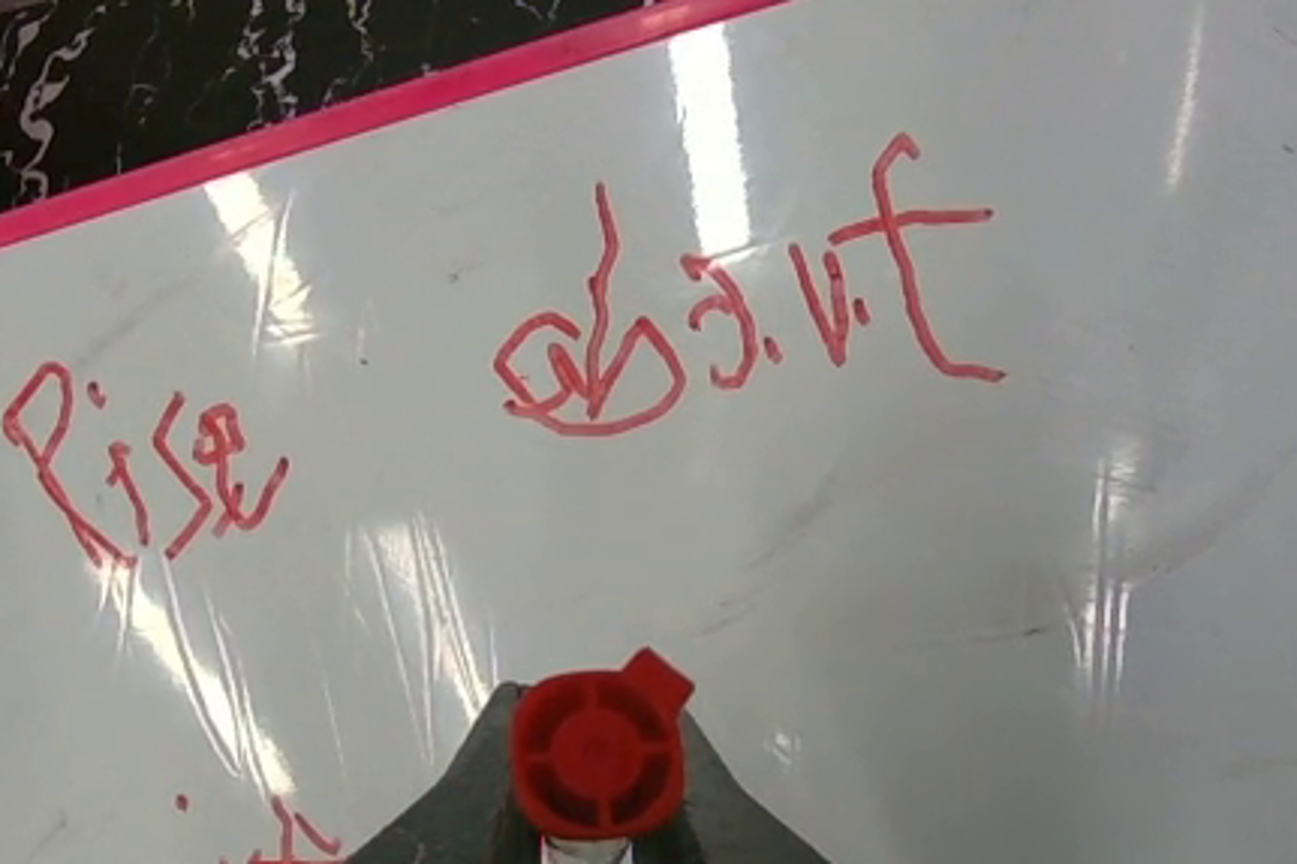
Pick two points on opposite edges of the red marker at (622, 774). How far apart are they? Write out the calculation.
True size ≈ 1.4 cm
Edges: (518, 805), (680, 758)
Apparent size = √((680 - 518)² + (805 - 758)²) = 169 px
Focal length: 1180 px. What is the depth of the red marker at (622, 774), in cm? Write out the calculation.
Depth = focal length · true size / apparent size = 1180 · 1.4 / 169 = 9.8 cm
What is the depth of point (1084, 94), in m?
0.196
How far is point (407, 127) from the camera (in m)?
0.217
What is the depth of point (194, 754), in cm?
24.9
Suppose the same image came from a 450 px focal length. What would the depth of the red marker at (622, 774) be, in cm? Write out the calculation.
Depth = focal length · true size / apparent size = 450 · 1.4 / 169 = 3.7 cm
